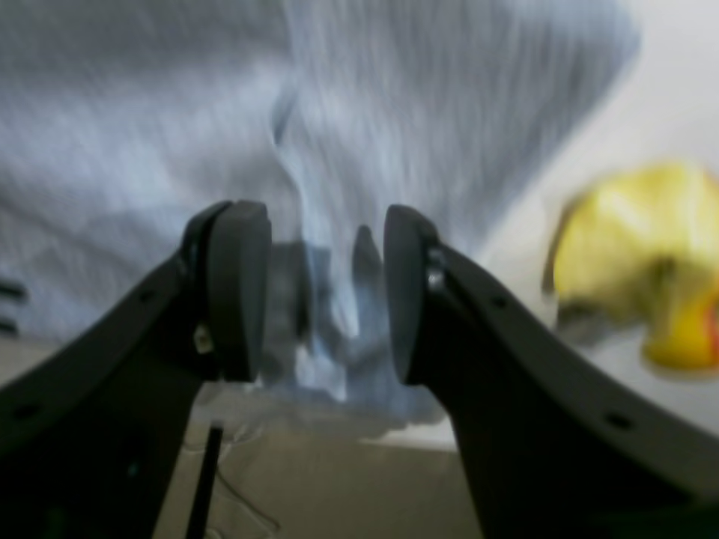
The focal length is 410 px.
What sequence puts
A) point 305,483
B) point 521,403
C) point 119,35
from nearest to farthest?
point 521,403 < point 119,35 < point 305,483

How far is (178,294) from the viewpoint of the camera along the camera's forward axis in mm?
80

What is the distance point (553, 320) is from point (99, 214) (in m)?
0.20

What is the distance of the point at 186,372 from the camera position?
0.09 m

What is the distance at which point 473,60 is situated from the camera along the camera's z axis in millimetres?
123

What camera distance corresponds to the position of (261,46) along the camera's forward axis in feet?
0.42

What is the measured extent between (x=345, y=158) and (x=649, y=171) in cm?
12.7

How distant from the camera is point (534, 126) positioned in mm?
128

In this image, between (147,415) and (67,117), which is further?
(67,117)

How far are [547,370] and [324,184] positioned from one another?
0.333 ft

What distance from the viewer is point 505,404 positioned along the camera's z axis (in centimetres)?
7.0

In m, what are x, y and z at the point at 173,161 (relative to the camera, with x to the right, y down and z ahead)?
(-0.069, -0.040, 0.146)

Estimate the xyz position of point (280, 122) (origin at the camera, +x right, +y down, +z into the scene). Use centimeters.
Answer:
(-2.8, -5.1, 14.0)

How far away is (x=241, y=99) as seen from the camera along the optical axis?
0.14 meters

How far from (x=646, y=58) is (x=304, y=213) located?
0.15 metres

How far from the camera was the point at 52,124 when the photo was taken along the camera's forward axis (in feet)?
0.44

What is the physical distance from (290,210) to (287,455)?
1141 millimetres

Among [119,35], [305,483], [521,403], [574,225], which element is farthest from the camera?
[305,483]

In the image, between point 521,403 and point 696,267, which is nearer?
point 521,403

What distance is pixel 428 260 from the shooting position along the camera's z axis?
0.09 m

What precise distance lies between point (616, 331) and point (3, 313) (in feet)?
0.89

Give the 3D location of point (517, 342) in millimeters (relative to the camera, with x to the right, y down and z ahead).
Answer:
(26, 12, 70)

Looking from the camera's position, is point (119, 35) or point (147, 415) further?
point (119, 35)
